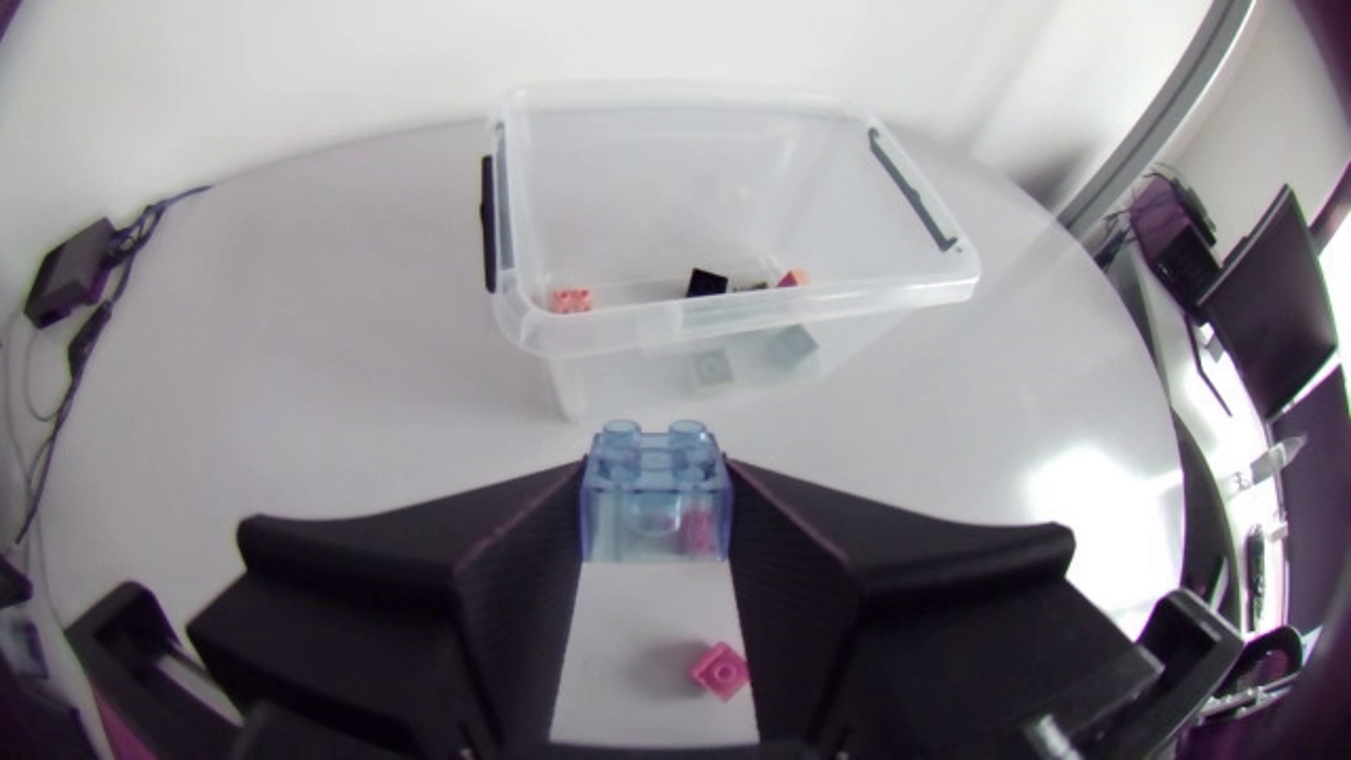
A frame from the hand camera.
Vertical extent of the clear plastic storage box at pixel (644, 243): 177 mm
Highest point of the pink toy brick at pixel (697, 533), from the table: 236 mm
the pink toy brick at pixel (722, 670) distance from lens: 257 mm
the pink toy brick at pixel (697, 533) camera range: 97 mm
